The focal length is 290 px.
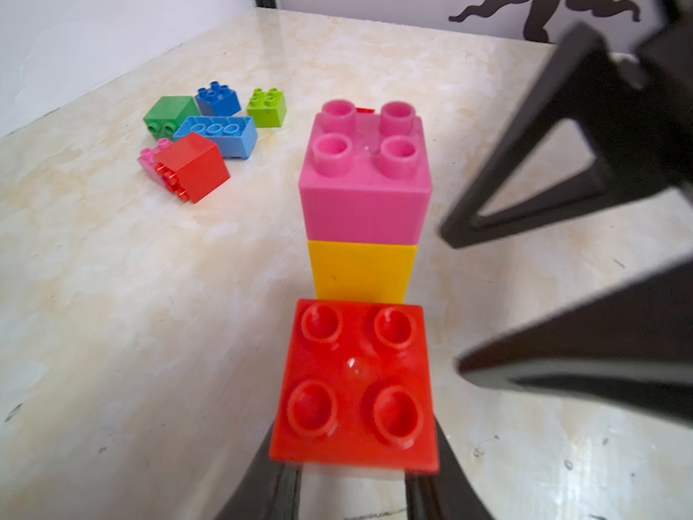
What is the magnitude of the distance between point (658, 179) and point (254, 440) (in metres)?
0.20

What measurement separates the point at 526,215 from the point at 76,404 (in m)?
0.24

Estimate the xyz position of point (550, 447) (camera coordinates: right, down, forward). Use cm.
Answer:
(9.4, 8.1, 13.7)

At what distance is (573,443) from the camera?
0.14 meters

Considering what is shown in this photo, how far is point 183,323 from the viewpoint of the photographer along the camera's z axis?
0.585 ft

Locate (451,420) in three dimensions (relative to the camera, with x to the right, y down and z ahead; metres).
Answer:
(0.051, 0.073, 0.145)

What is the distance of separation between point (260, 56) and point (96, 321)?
1.239ft

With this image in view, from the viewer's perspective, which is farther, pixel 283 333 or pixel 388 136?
pixel 283 333

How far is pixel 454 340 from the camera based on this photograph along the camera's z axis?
0.17m

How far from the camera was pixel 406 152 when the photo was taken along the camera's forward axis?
0.07 meters

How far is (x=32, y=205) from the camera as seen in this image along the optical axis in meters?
0.24

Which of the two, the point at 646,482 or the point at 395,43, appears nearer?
the point at 646,482

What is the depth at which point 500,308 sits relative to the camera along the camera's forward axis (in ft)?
0.58

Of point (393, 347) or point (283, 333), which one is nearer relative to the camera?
point (393, 347)

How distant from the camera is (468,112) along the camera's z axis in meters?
0.30

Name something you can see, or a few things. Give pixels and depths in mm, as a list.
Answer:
- pink lego brick (364, 180): 67 mm
- red lego brick (354, 382): 66 mm

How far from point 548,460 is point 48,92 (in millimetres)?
592

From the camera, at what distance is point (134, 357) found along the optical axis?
6.59 inches
